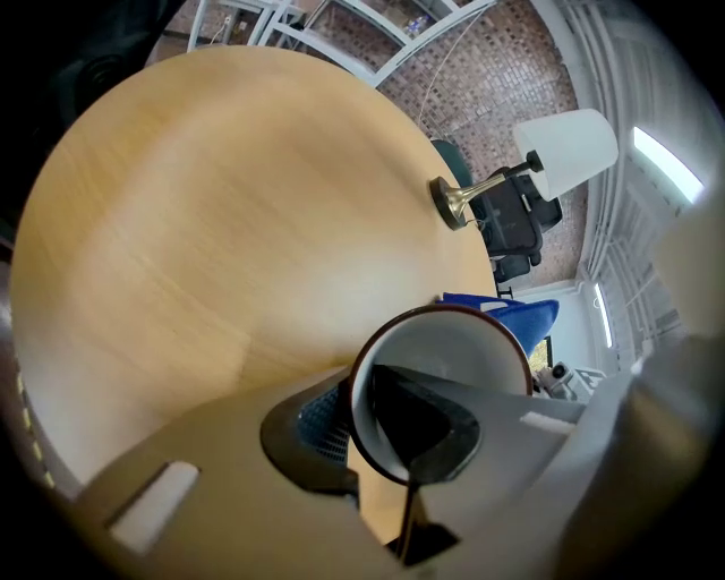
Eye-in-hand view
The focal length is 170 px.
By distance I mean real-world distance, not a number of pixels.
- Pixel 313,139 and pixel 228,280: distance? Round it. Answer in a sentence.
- They're about 17 centimetres apart.
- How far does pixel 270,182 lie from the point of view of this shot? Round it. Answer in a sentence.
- Its depth is about 11 centimetres.
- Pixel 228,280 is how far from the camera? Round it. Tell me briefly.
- 8 centimetres or so.
